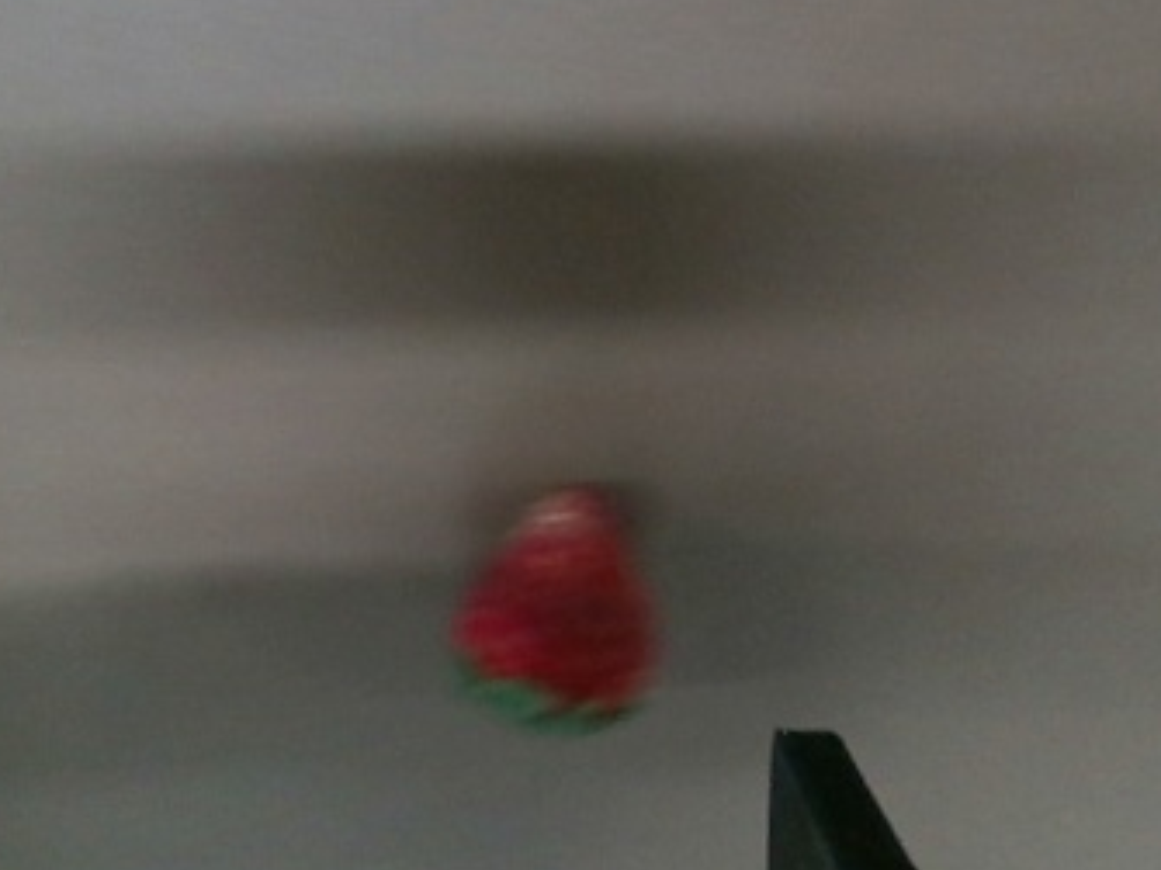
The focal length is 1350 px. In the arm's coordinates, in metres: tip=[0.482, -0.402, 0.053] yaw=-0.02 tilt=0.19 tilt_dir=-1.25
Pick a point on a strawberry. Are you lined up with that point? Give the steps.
Strawberry: pixel (556, 636)
Spot straight below the gripper: (375, 530)
Gap right in the image: about 0.028 m
Gap up in the image: about -0.008 m
Image right, in the arm's axes = (cos(yaw), sin(yaw)) = (cos(-0.02), sin(-0.02)) = (1.000, -0.020)
Image up, in the arm's axes = (-sin(yaw), cos(yaw)) = (0.020, 1.000)
Move = gap right * image right + gap up * image up = 0.028 * (1.000, -0.020) + (-0.008) * (0.020, 1.000) = (0.028, -0.009) m
Goal = tip + move = (0.482, -0.402) + (0.028, -0.009) = (0.510, -0.411) m
Distance to move = sqrt(0.028^2 + (-0.009)^2) = 0.029 m
Lined up (within 0.02 m)? 0.029 >= 0.02, so no
